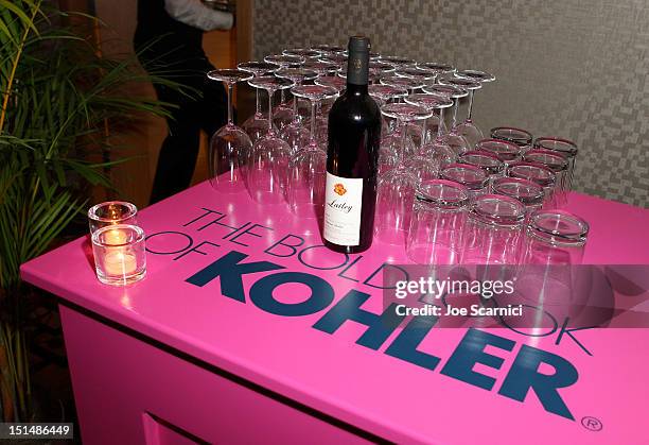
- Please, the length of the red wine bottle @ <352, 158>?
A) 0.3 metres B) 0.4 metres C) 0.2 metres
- A
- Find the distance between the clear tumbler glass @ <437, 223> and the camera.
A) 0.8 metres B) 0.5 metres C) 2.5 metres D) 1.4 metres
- D
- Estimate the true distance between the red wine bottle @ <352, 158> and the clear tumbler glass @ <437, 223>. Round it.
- 0.2 metres
